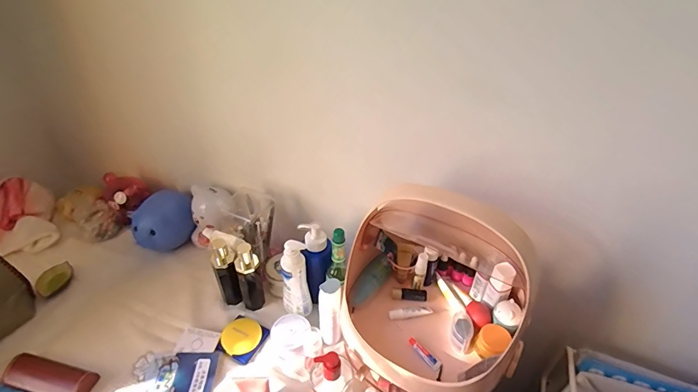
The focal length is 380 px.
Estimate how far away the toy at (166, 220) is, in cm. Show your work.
Edges: (130, 225), (196, 225)
Real size ≈ 16.4 cm
Apparent size = 196 − 130 = 66 px
Depth = focal length × real size ÷ apparent size = 380 × 16.4 ÷ 66 = 94.4 cm
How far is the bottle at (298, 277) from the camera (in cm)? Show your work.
Edges: (290, 239), (299, 315)
Real size ≈ 15.2 cm
Apparent size = √((299 − 290)² + (315 − 239)²) = 77 px
Depth = focal length × real size ÷ apparent size = 380 × 15.2 ÷ 77 = 75.0 cm
